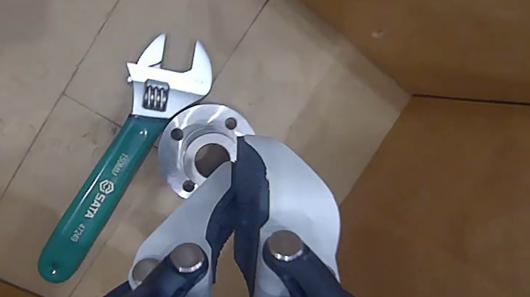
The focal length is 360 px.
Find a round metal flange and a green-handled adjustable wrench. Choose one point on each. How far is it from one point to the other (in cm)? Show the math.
Round metal flange: at (199, 138), depth ≈ 17.8 cm
Green-handled adjustable wrench: at (160, 93), depth ≈ 17.9 cm
Gap in the image plane ≈ 3.1 cm
Depth gap = 17.9 - 17.8 = 0.1 cm
Total distance = sqrt(gap in the image plane^2 + depth gap^2) = sqrt(3.1^2 + 0.1^2) = 3.1 cm
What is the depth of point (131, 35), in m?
0.176
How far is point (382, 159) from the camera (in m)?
0.212
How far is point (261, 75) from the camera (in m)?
0.195
